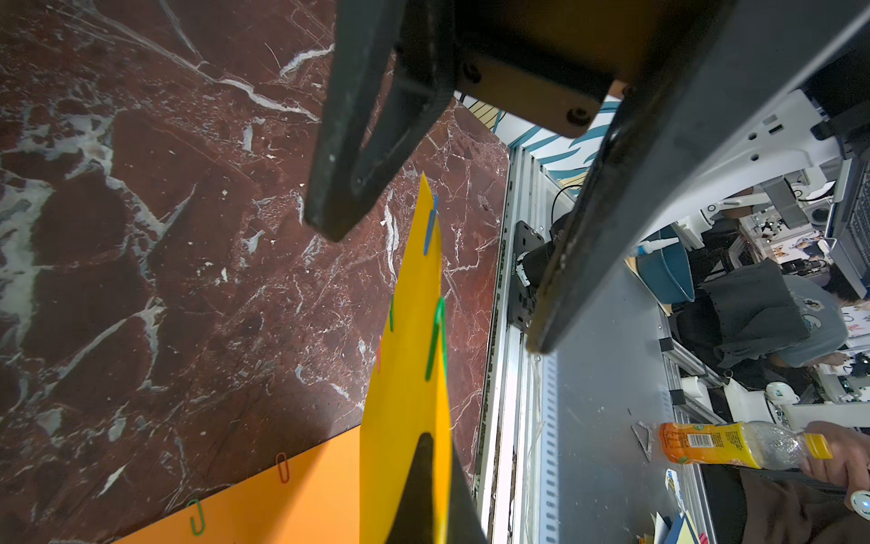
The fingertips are 214 mm off the table.
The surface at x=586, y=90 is 279 mm above the table.
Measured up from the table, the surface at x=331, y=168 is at 248 mm.
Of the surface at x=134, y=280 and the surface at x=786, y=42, the surface at x=134, y=280 is lower.
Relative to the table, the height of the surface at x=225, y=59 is 0 mm.
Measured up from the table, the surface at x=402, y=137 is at 238 mm.
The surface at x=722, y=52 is 305 mm above the table.
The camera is 303 mm above the table.
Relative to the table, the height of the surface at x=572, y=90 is 276 mm.
